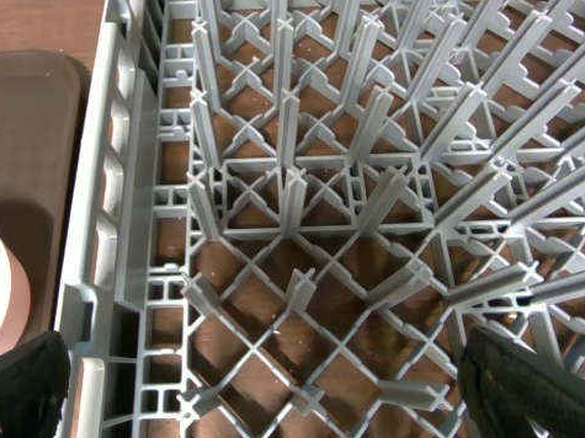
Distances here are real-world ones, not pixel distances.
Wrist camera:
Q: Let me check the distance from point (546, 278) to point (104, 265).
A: 28.4 centimetres or so.
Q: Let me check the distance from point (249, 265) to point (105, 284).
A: 9.5 centimetres or so.
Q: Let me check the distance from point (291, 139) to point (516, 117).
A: 18.7 centimetres or so.
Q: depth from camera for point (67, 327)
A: Close to 17.1 centimetres.
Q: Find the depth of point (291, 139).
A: Close to 25.8 centimetres.
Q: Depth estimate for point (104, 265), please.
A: I'd say 20.6 centimetres.
